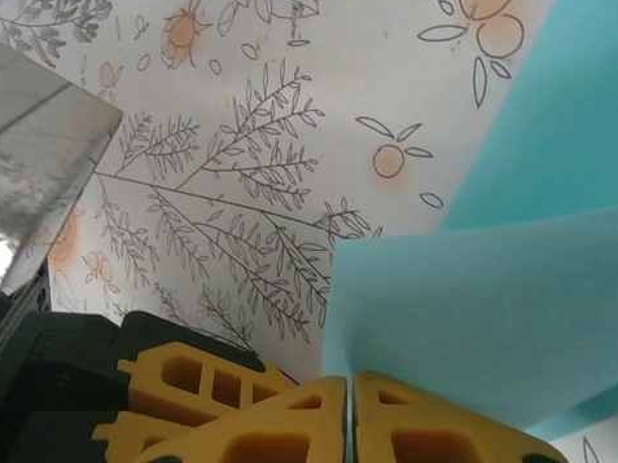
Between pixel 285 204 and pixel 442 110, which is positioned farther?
pixel 285 204

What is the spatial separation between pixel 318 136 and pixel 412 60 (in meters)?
0.03

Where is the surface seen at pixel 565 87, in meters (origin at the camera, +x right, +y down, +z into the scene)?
(0.048, -0.027, 0.091)

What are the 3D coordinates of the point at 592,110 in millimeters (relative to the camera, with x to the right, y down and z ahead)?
(51, -22, 87)

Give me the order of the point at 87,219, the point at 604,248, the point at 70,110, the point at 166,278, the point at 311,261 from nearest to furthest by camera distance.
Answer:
the point at 604,248
the point at 70,110
the point at 311,261
the point at 166,278
the point at 87,219

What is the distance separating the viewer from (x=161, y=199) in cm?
18.4

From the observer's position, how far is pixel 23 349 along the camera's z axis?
114 millimetres

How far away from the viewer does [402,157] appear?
0.387 feet

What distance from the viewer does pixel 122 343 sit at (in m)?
0.12

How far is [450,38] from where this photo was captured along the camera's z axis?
10.7 centimetres

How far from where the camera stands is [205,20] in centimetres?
16.0

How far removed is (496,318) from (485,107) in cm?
5.0

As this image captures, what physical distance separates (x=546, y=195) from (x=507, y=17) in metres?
0.04

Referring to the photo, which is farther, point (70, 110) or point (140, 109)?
point (140, 109)

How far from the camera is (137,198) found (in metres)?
0.19

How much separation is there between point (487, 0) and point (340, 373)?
0.08 m

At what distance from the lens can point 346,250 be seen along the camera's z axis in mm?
89

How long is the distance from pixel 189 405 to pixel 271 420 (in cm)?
5.0

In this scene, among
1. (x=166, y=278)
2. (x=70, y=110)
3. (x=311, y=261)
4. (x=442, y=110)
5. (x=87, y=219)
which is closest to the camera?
(x=70, y=110)

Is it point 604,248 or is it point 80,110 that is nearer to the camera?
point 604,248

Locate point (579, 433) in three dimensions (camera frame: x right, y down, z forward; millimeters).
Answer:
(53, 40, 97)

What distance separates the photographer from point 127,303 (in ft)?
0.68
